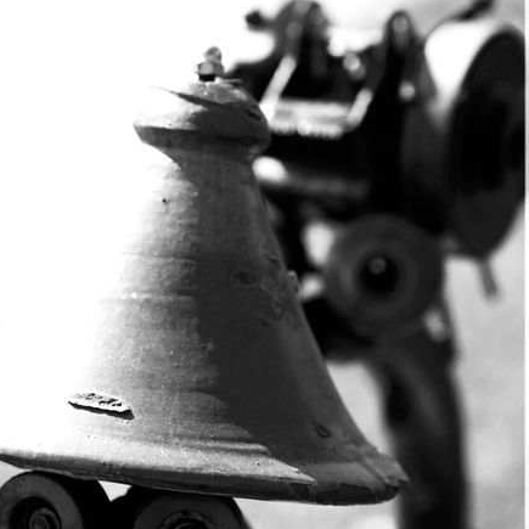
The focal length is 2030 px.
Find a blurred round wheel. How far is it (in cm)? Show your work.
Position in the image: (382, 274)
Edge pixels: (331, 304), (434, 242)
Span in the image = √((434 - 331)² + (304 - 242)²) = 120 px
Physical span ≈ 7.4 cm
Depth = focal length · physical span / span in the image = 2030 · 7.4 / 120 = 125.2 cm
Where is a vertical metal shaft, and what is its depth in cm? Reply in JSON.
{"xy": [431, 490], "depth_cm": 150.7}
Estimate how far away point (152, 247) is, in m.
0.911
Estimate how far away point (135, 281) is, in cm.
90.6
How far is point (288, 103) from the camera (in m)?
1.363
